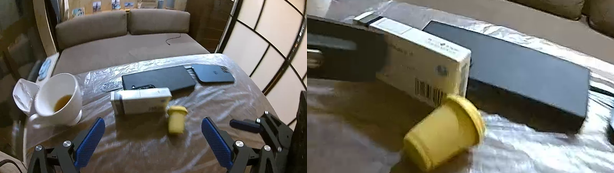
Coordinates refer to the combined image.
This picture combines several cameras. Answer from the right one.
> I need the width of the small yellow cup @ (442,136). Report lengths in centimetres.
Somewhere near 3.2 cm.
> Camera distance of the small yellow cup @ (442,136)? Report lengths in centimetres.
19.1 cm, roughly.
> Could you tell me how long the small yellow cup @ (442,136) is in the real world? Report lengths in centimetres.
Approximately 5.1 cm.
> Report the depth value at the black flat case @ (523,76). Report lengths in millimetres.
It's roughly 247 mm from the lens.
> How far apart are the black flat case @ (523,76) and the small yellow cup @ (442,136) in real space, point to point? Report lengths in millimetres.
About 101 mm.
